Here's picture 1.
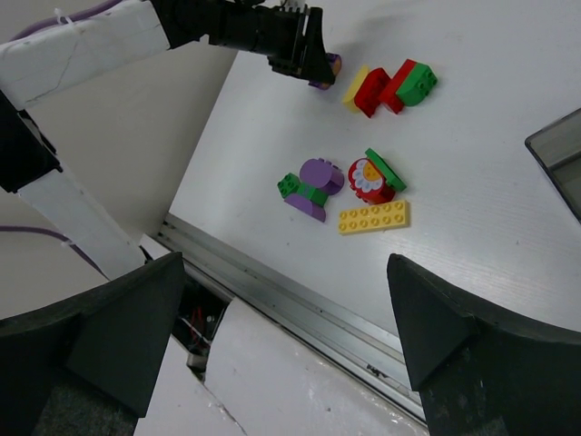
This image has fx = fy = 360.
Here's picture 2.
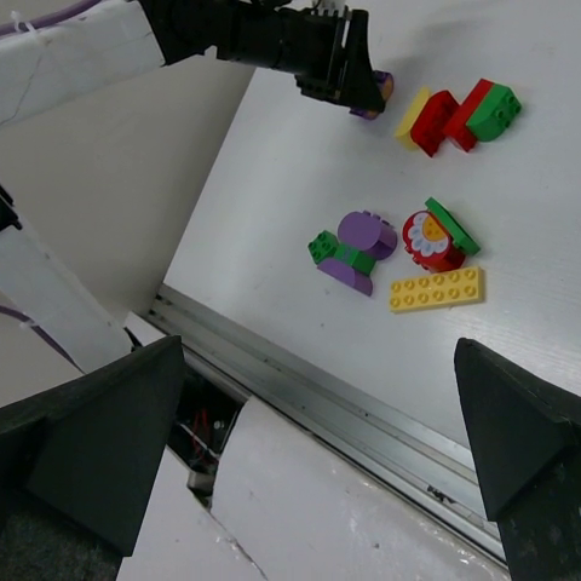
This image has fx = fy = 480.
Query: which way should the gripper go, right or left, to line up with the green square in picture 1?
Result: Right
